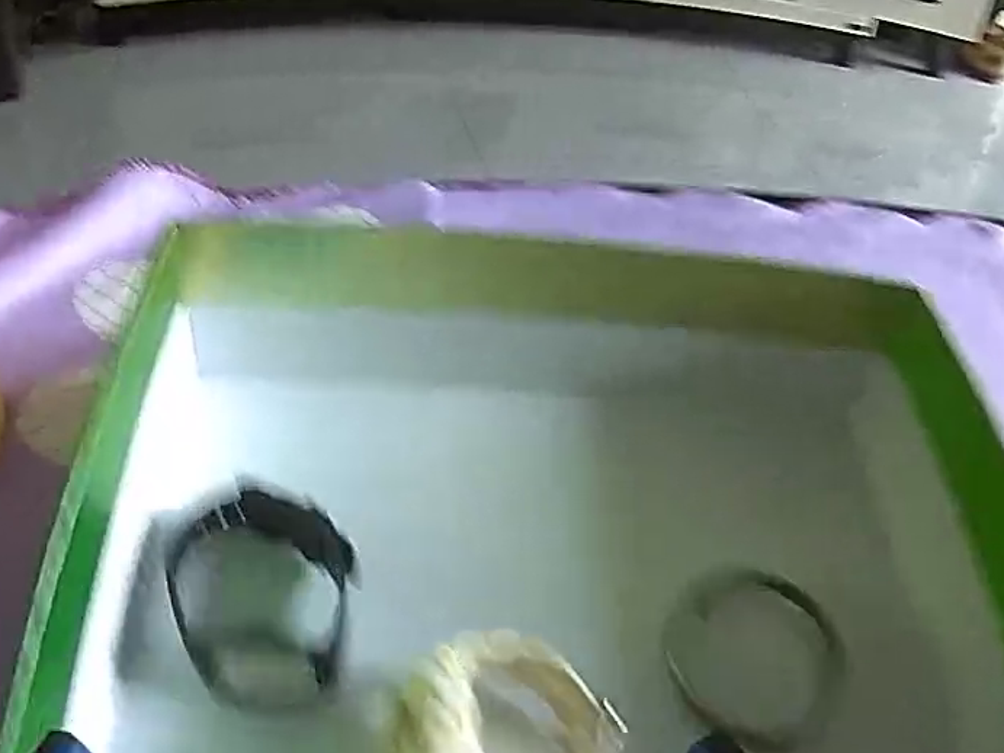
The black watch sits, compared with the green-rimmed box at 533,431, to the left in the photo.
The way the green-rimmed box at 533,431 must go, vertically in the frame, to land at the black watch is down.
